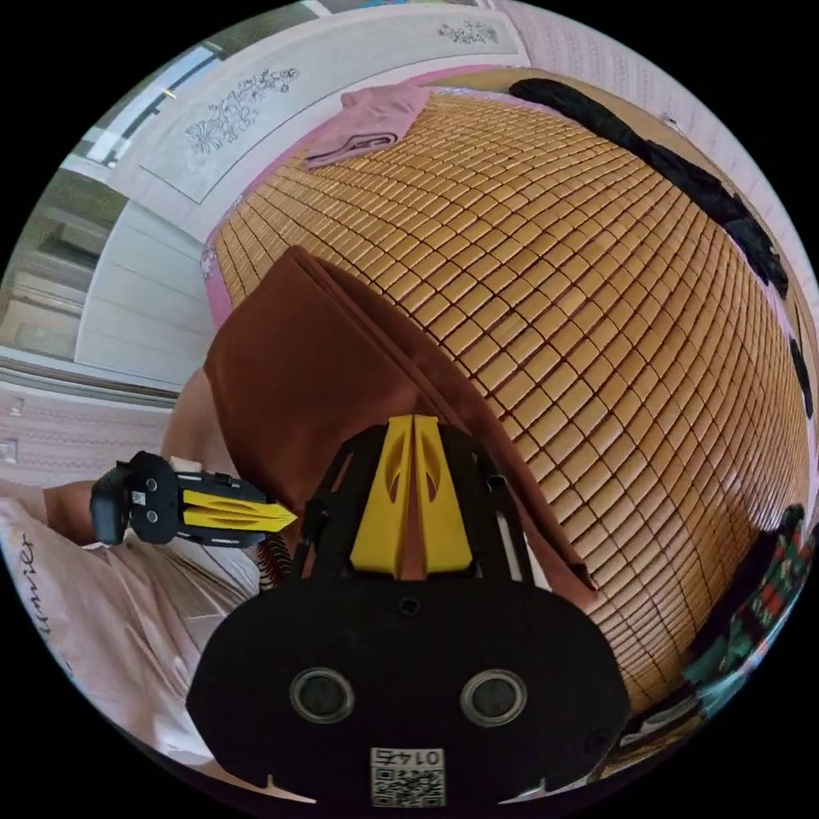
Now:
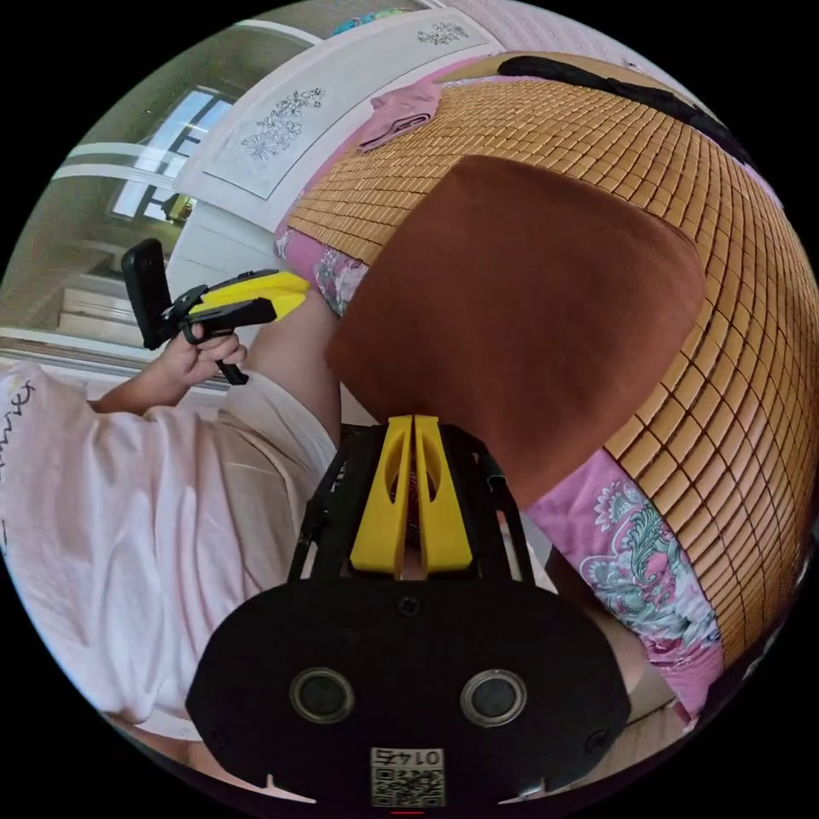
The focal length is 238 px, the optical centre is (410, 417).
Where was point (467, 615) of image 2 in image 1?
on the gripper
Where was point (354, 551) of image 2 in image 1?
on the gripper
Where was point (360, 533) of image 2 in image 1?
on the gripper
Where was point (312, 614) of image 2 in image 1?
on the gripper
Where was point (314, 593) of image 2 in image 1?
on the gripper
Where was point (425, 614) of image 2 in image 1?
on the gripper
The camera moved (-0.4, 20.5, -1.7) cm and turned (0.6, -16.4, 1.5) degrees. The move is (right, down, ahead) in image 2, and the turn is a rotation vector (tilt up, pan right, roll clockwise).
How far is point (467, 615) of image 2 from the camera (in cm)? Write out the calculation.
Match in image 1: it moves with the camera, so can't triangulate
Depth by eye ≈ 4.1 cm
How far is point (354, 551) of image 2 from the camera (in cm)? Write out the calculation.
Match in image 1: it moves with the camera, so can't triangulate
Depth by eye ≈ 6.0 cm
